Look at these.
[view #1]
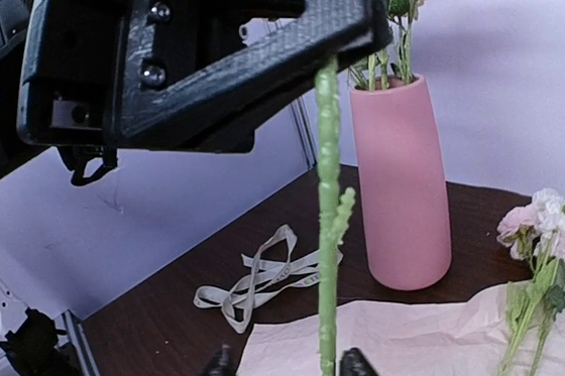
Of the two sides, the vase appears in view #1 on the right.
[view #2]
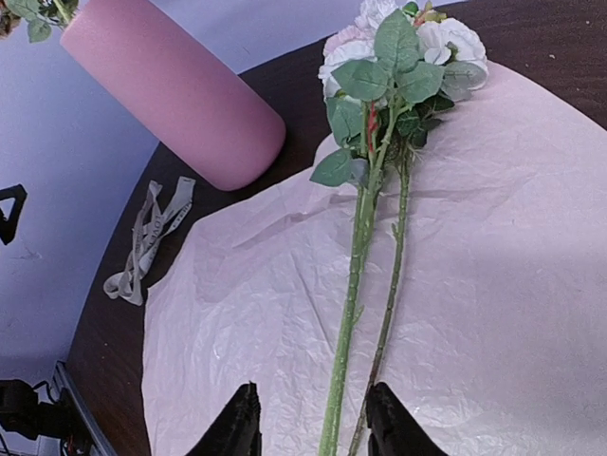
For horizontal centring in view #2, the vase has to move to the right.
